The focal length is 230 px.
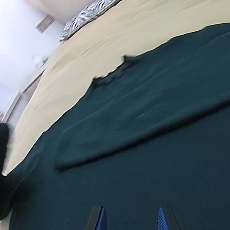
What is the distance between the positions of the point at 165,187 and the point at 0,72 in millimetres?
2078

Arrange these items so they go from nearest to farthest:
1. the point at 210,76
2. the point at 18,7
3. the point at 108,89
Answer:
1. the point at 210,76
2. the point at 108,89
3. the point at 18,7

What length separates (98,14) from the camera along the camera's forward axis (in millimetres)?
1335

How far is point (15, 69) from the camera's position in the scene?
202.6 centimetres

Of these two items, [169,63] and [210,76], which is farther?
[169,63]

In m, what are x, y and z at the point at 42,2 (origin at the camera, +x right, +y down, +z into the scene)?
(-0.600, -0.953, 1.647)

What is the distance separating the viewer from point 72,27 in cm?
145.5

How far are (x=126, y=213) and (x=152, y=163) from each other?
64mm

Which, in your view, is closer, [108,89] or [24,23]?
[108,89]

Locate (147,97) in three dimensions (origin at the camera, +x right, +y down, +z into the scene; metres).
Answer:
(0.047, -0.027, 0.335)

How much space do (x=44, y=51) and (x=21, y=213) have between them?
1909 millimetres

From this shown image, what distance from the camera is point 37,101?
873mm

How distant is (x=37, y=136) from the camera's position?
59.3 cm

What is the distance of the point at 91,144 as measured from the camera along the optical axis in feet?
1.14

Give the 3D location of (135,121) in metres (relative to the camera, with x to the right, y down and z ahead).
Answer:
(0.028, 0.009, 0.314)

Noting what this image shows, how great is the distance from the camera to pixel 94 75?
1.982 feet

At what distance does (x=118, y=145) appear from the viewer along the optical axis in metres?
0.30

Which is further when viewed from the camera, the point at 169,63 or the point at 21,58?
the point at 21,58

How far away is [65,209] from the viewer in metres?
0.30

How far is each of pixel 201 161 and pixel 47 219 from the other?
243 millimetres

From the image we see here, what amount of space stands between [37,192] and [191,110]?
0.971ft

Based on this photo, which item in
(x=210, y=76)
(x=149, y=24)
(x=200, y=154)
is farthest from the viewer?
(x=149, y=24)

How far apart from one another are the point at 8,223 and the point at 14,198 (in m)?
0.06
